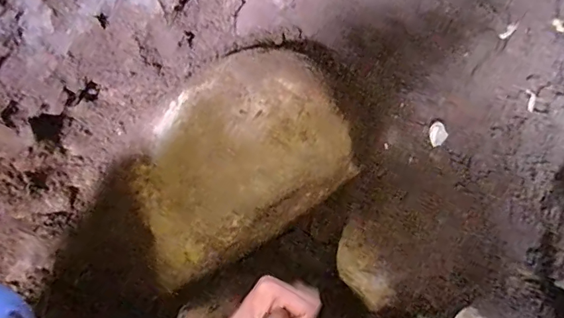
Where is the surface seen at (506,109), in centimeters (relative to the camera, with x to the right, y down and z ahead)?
(24.0, -5.3, 45.8)

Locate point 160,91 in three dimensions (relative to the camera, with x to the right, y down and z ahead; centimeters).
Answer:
(-16.9, -9.5, 59.6)

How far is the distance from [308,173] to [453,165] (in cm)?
19.4

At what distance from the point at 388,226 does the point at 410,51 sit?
0.221m

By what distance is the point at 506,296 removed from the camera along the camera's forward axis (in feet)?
1.530

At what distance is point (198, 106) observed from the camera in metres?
0.513

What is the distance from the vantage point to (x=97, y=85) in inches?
22.78

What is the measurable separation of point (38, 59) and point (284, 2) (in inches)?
11.76

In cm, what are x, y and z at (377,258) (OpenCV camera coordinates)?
(11.2, 11.7, 50.1)

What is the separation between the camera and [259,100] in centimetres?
48.1

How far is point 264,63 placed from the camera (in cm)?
50.2

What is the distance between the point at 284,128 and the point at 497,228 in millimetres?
265

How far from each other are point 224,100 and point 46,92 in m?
0.218

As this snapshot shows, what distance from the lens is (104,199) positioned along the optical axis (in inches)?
23.90

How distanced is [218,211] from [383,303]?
22.2 centimetres

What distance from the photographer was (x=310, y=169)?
1.555ft

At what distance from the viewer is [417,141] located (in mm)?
550

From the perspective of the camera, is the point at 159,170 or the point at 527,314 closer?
the point at 527,314

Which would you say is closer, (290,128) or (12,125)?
(290,128)

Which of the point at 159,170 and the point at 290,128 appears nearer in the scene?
the point at 290,128

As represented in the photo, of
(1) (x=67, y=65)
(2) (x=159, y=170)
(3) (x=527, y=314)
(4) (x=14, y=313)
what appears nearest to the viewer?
(4) (x=14, y=313)

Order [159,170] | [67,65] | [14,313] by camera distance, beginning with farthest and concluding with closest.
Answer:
[159,170] → [67,65] → [14,313]

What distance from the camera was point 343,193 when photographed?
56.8cm
